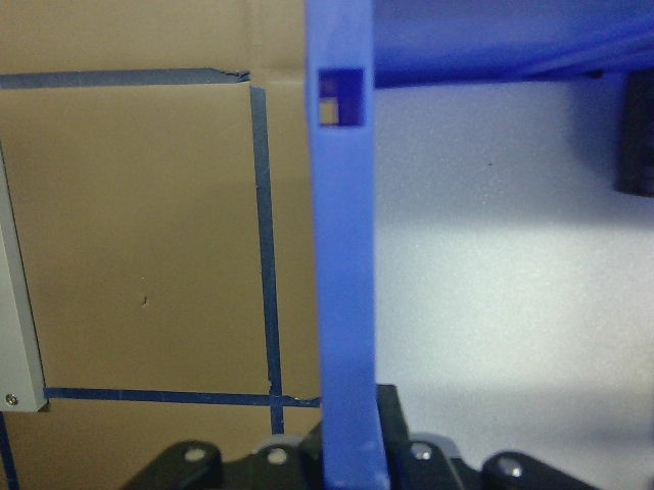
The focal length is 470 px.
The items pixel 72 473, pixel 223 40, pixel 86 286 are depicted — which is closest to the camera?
pixel 223 40

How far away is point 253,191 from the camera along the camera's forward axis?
1.079ft

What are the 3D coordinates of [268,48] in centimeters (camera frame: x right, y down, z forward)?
(-4.1, -12.7, 30.6)

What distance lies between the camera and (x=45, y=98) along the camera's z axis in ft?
1.069

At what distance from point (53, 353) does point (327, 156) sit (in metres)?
0.379

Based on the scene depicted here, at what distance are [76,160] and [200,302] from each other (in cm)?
13.4

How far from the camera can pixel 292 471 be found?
106mm

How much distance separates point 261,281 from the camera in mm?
344

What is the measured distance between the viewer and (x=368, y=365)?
0.306 feet

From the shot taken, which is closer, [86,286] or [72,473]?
[86,286]

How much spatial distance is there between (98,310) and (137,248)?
62 mm

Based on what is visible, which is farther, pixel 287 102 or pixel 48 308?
pixel 48 308

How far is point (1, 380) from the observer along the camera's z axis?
0.374 meters

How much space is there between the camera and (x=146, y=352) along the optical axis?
1.203 ft

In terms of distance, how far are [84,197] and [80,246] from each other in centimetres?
3.8

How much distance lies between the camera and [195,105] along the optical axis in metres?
0.318

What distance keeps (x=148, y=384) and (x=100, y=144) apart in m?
0.187

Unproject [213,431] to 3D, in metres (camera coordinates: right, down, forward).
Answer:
(-0.095, 0.150, 0.378)

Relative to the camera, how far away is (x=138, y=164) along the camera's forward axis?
0.331 meters

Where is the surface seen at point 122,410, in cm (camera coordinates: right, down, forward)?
(-16.9, 13.5, 38.2)

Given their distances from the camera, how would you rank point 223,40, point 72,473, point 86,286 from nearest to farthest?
point 223,40 < point 86,286 < point 72,473

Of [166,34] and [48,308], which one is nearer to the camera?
[166,34]

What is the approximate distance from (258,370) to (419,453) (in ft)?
0.868
